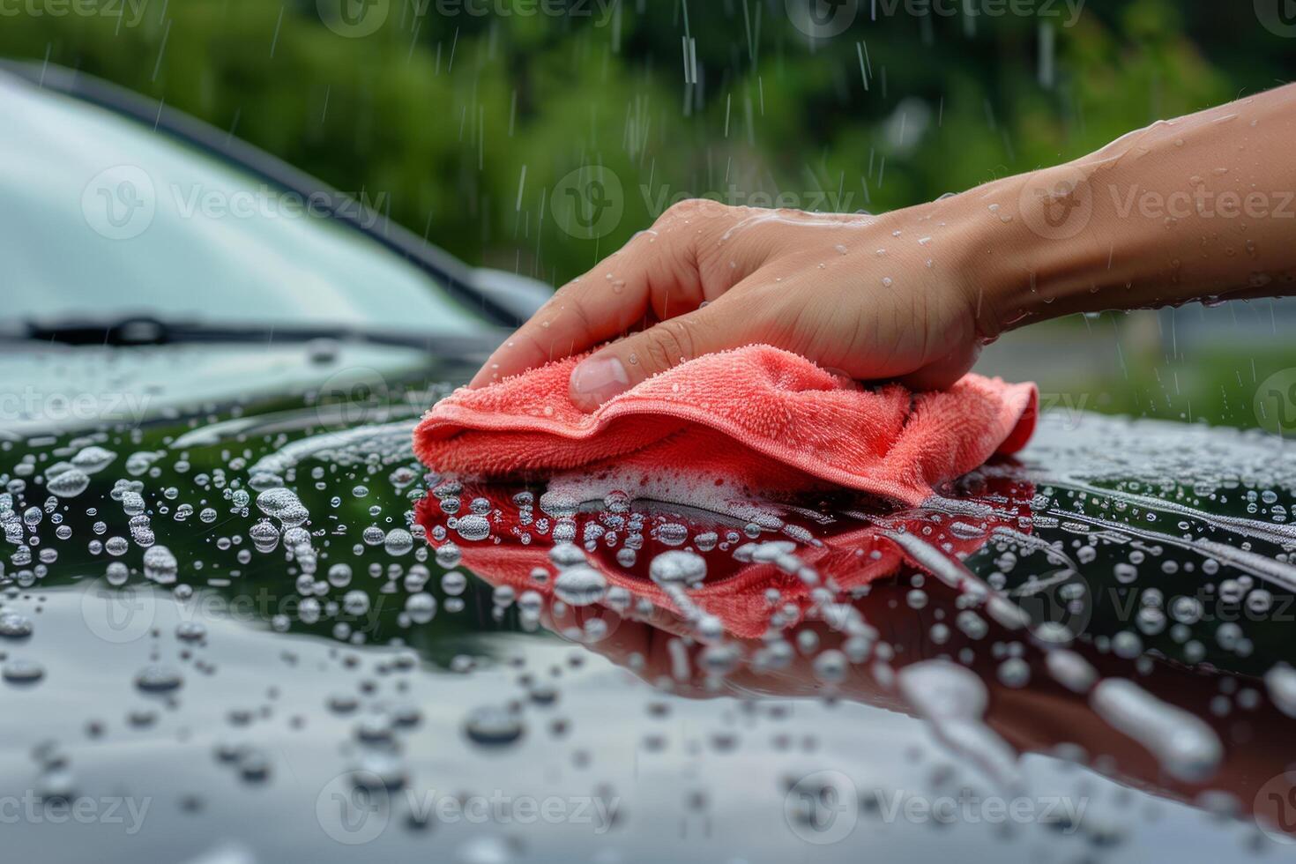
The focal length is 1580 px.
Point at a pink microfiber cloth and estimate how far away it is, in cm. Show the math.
Position in the image: (735, 428)
Endpoints: (419, 428), (1031, 428)
Apparent size = 1031 − 419 = 612 px
Actual size ≈ 22.0 cm
Distance = focal length × actual size / apparent size = 1580 × 22.0 / 612 = 56.8 cm
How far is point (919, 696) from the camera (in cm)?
39.0
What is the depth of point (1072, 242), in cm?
61.4
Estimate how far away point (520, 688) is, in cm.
39.5
